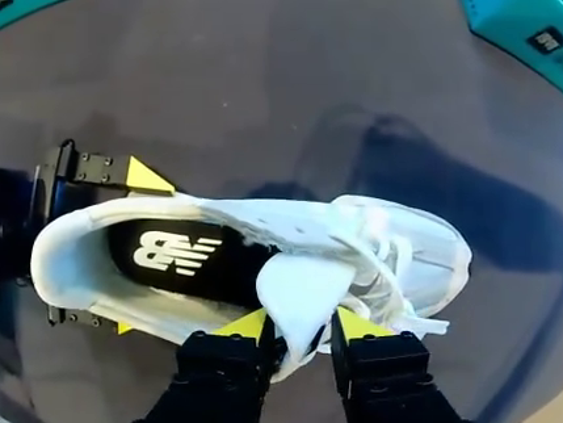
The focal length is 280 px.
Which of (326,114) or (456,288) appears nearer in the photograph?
(456,288)

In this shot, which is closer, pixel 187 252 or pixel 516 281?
pixel 187 252

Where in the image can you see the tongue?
(293, 280)

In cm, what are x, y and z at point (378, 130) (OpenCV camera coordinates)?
(8.5, -7.2, 22.7)

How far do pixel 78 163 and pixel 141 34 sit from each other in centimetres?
14.7

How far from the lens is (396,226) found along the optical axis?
165mm

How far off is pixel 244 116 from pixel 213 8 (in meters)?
0.129

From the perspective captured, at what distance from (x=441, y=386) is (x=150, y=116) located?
16.03 inches

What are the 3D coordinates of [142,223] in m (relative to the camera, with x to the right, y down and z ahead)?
(-0.092, 0.008, 0.167)

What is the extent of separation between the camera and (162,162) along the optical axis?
0.210 m

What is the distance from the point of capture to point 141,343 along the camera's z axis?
20.4 centimetres

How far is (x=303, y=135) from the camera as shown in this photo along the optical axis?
22.1 centimetres

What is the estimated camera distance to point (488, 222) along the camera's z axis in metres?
0.238

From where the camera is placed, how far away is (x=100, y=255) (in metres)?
0.151

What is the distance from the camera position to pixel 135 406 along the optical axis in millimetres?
200

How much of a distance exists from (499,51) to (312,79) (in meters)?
0.296

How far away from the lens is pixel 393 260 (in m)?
0.149

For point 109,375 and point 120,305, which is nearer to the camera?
point 120,305
